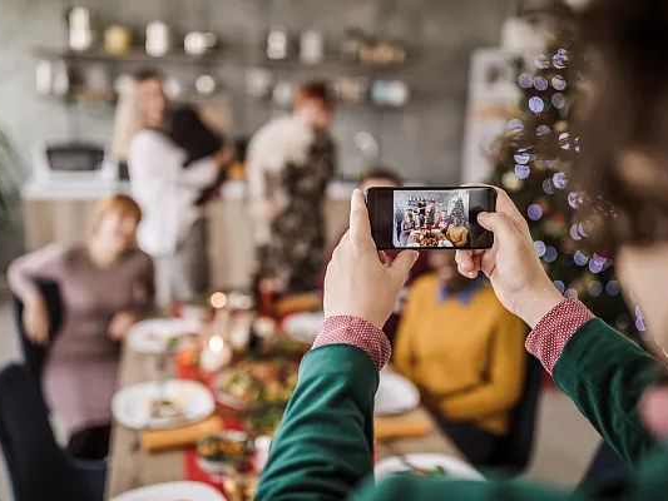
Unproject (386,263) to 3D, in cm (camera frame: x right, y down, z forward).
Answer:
(6, 2, 83)

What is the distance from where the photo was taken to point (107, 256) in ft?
8.58

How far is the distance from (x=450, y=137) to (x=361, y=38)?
1195mm

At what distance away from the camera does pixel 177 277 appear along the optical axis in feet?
12.9

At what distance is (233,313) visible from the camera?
2.45m

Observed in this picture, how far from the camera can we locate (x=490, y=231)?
88 centimetres

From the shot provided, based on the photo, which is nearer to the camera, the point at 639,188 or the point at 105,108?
the point at 639,188

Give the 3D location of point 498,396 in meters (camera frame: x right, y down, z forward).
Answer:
(0.51, 0.45, 2.19)

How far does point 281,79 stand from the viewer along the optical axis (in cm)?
591

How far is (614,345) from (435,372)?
1583 millimetres

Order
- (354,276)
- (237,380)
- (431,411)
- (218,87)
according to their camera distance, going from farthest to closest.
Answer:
(218,87) > (431,411) > (237,380) > (354,276)

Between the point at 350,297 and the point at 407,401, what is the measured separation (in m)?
1.21

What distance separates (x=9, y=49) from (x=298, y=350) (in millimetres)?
4299

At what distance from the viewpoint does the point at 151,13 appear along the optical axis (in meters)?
5.58

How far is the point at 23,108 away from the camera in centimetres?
544

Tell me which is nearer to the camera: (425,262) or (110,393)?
(110,393)

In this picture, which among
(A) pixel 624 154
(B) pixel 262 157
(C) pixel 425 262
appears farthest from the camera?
(B) pixel 262 157

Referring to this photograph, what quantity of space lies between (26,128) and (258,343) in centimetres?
407

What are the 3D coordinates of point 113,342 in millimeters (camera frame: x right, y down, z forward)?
(-812, 339, 2566)

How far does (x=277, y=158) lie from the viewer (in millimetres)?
3686

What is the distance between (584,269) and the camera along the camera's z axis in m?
3.37

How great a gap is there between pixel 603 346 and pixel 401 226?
263mm

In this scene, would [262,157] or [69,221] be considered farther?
[69,221]
